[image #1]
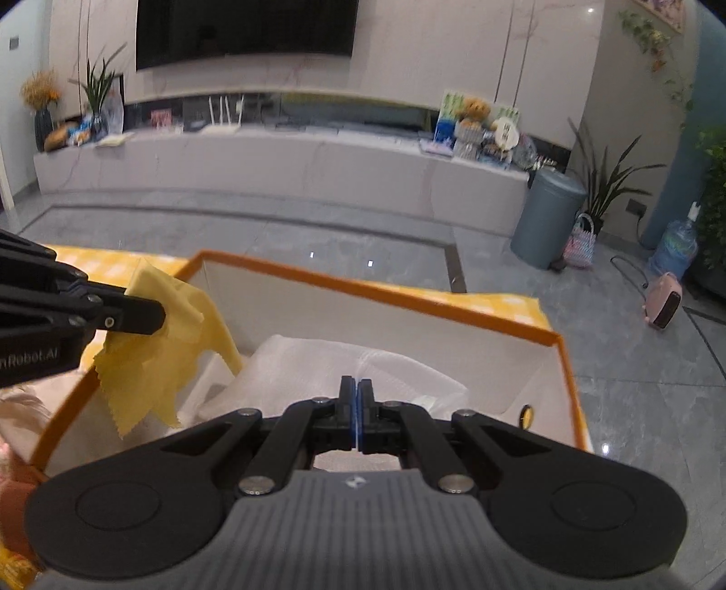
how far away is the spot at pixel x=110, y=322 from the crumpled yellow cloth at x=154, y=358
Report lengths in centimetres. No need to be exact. 5
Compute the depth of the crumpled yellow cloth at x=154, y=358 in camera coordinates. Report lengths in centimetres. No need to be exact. 17
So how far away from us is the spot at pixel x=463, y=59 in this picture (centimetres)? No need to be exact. 119
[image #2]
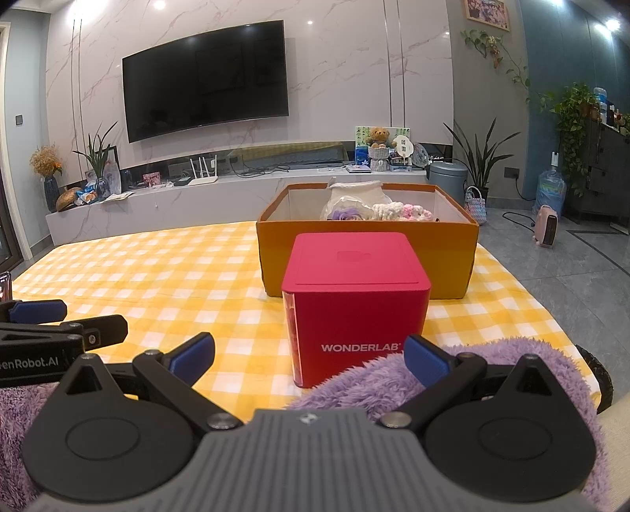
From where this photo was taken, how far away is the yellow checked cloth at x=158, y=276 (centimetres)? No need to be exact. 49
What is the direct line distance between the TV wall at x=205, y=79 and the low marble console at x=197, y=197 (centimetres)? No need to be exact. 80
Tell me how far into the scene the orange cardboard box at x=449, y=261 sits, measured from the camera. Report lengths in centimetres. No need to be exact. 36
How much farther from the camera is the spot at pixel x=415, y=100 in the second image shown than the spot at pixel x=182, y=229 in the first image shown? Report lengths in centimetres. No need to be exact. 44
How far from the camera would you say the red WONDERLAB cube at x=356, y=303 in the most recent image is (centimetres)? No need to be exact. 22
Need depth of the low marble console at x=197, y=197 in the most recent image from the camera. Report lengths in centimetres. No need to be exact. 178
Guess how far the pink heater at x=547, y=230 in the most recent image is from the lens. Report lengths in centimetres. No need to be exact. 131
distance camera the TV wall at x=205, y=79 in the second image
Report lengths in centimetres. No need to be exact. 154
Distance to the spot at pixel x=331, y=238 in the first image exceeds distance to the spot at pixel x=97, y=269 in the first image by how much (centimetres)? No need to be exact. 91
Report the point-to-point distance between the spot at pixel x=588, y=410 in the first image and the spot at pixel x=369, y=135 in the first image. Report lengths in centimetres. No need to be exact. 142
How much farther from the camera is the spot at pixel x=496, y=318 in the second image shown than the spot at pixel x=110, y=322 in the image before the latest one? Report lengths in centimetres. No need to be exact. 20
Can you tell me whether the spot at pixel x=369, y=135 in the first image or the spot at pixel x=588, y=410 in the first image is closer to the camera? spot at pixel x=588, y=410 in the first image
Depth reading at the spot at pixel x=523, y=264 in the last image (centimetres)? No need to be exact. 124
